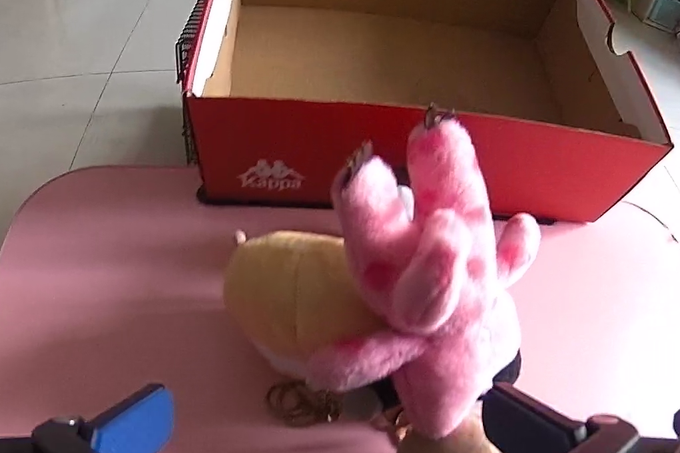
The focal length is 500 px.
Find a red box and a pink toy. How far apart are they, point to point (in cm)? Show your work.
Red box: pixel (328, 28), depth ≈ 42.8 cm
Pink toy: pixel (431, 269), depth ≈ 14.4 cm
Gap across the image ≈ 23.1 cm
Depth gap = 42.8 - 14.4 = 28.4 cm
Distance = √(gap across the image² + depth gap²) = √(23.1² + 28.4²) = 36.6 cm
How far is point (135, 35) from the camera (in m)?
0.92
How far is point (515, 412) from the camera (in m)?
0.12
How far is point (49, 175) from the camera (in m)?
0.67
